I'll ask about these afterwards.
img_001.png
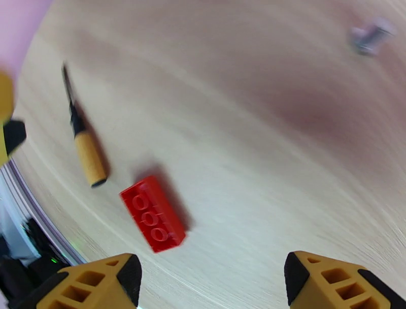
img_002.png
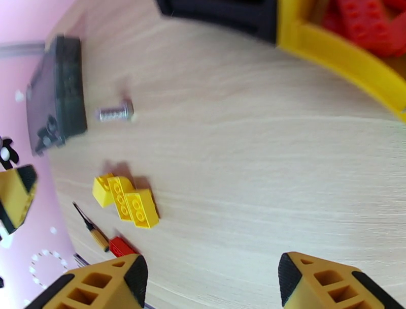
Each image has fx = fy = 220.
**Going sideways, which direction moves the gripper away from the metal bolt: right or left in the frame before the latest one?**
left

